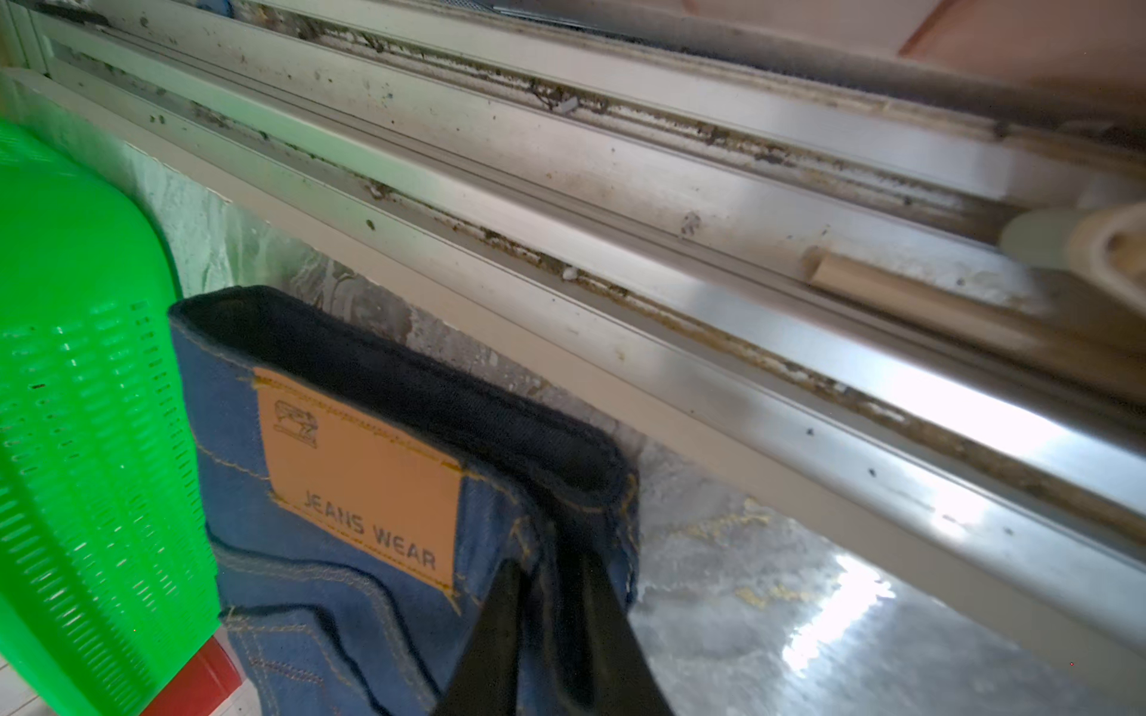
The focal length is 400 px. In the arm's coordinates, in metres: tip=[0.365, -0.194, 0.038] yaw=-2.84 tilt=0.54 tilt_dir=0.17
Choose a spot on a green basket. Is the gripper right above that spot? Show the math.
Green basket: at (109, 600)
Where the gripper would land: (539, 580)
Gap right in the picture ≈ -0.233 m
Gap up in the picture ≈ -0.111 m
Picture right, in the arm's axes = (cos(yaw), sin(yaw)) = (cos(-2.84), sin(-2.84)) = (-0.955, -0.297)
Picture up, in the arm's axes = (-sin(yaw), cos(yaw)) = (0.297, -0.955)
Move = gap right * picture right + gap up * picture up = -0.233 * (-0.955, -0.297) + (-0.111) * (0.297, -0.955) = (0.190, 0.175) m
New position = tip + move = (0.365, -0.194) + (0.190, 0.175) = (0.555, -0.019) m
Distance to move = sqrt(0.190^2 + 0.175^2) = 0.258 m
Lined up (within 0.02 m)? 0.258 >= 0.02, so no
